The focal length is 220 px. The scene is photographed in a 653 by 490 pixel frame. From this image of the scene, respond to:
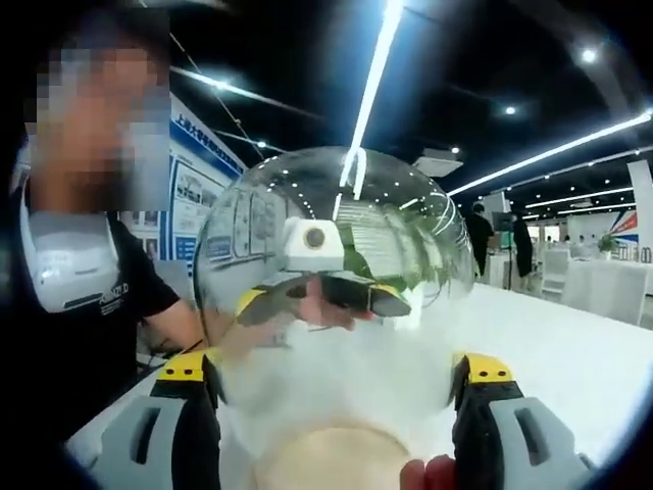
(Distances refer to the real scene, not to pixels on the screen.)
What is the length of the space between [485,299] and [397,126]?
308.1 cm

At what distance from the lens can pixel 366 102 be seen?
2055mm

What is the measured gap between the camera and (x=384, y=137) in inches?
127.71

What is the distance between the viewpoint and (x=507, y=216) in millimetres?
2915

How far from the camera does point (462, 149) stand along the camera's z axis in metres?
3.083

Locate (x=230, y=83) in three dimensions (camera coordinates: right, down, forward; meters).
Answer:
(-1.296, -2.072, 1.795)

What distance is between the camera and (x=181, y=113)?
1.507 meters

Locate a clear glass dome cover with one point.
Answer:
[337, 214]

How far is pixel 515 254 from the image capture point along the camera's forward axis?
2.900m

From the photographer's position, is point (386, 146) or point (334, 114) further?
point (386, 146)

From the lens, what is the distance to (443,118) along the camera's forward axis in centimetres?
244.4

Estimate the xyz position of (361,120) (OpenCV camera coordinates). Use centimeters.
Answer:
(34.8, -173.5, 246.9)

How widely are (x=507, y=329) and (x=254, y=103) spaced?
336.5cm

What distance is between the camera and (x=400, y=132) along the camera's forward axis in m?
3.036

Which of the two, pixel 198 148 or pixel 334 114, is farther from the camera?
pixel 334 114

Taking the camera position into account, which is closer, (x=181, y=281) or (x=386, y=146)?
(x=181, y=281)

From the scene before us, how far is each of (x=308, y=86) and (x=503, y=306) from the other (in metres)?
2.850

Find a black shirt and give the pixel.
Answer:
(87,352)

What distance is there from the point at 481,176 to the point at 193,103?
5292mm
